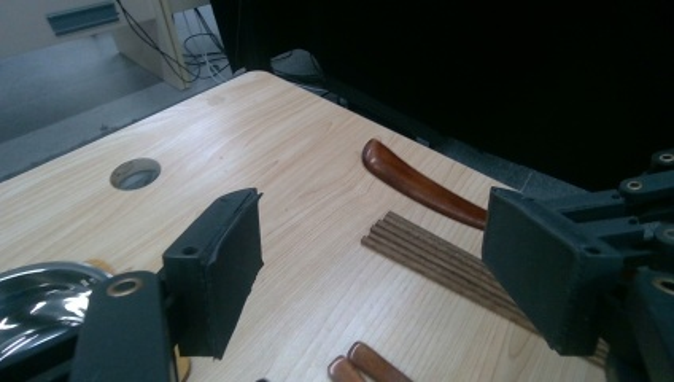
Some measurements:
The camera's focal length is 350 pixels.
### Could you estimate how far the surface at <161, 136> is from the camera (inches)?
16.1 inches

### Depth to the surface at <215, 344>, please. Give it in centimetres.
7.1 centimetres

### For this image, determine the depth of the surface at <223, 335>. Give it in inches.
2.9 inches

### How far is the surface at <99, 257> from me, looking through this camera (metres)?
0.292 metres

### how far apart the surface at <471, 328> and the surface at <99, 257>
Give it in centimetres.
31.2 centimetres

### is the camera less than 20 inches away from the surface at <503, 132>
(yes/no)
no

